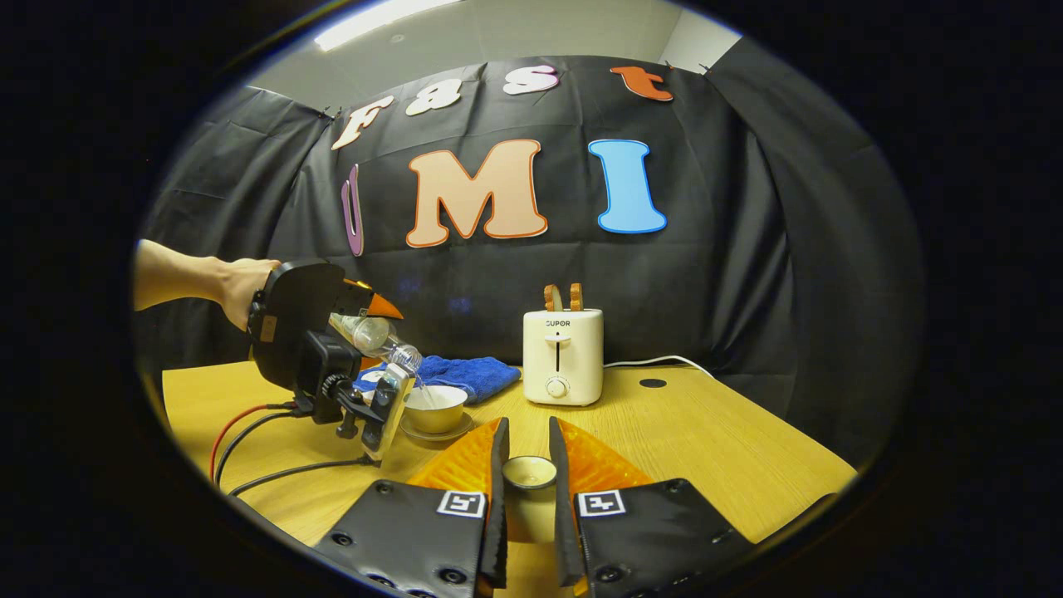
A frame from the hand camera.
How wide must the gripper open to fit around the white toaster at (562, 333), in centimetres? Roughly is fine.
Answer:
Around 13 cm.
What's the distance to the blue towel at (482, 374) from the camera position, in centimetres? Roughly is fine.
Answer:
Around 47 cm.
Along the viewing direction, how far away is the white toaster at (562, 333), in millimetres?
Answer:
Around 397 mm.
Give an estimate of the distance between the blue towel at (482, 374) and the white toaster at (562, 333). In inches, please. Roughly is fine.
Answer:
Around 7 in.
